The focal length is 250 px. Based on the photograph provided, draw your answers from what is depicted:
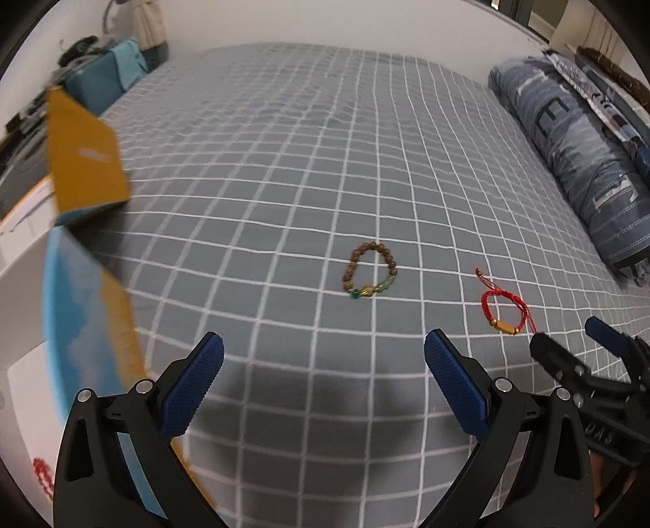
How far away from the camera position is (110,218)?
0.851 feet

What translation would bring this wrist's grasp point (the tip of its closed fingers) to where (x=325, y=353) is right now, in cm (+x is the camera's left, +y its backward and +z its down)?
(-0.2, -6.7, 3.7)

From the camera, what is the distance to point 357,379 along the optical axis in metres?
0.188

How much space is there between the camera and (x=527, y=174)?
43.6cm

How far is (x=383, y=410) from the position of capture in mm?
174

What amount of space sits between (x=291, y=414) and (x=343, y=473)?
6.6cm

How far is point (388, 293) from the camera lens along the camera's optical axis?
0.234 meters

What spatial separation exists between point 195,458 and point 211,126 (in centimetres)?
52.7

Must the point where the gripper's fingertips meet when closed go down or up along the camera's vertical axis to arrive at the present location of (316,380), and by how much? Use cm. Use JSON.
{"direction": "down", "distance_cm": 5.6}

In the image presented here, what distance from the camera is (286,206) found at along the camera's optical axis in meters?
0.290

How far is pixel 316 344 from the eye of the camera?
0.661ft

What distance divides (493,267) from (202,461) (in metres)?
0.373

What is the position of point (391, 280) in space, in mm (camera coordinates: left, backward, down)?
(-67, -239, 13)

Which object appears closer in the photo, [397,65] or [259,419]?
[259,419]

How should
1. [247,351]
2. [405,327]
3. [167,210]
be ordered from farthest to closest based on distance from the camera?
[167,210] → [405,327] → [247,351]

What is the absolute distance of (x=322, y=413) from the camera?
172mm

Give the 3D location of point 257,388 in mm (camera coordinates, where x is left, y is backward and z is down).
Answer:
(52, -178, 97)

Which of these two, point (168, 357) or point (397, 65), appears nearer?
point (168, 357)

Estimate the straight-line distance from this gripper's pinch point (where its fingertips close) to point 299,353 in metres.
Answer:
0.078

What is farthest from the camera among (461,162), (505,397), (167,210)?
(461,162)

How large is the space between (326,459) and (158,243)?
0.904 feet

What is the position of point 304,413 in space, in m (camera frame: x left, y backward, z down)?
(0.014, -0.171, 0.114)

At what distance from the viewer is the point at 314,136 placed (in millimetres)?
393

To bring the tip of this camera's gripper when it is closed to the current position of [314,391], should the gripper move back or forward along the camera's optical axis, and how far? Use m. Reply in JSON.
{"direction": "forward", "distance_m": 0.050}

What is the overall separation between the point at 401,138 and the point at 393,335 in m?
0.388

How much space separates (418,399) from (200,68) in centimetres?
105.3

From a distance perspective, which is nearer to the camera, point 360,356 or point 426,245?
point 360,356
